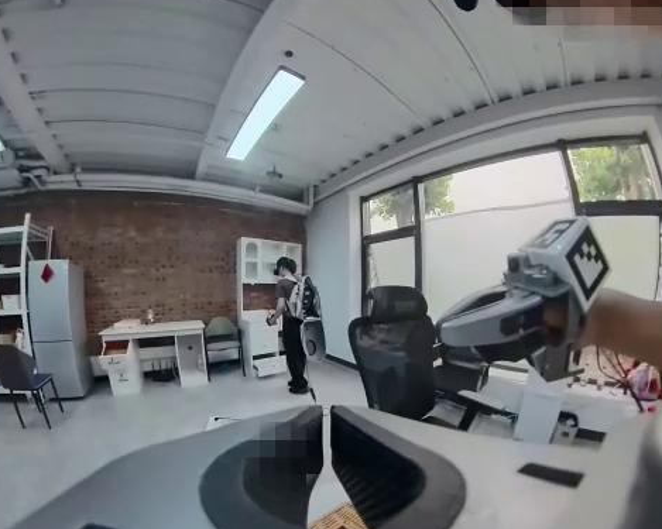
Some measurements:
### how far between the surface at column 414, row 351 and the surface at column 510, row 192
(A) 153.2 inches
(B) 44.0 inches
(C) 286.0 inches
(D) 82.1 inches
D

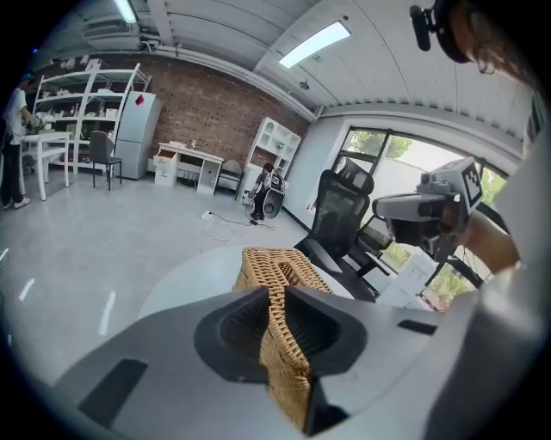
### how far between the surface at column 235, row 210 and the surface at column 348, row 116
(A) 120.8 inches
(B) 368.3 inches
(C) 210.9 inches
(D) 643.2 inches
A

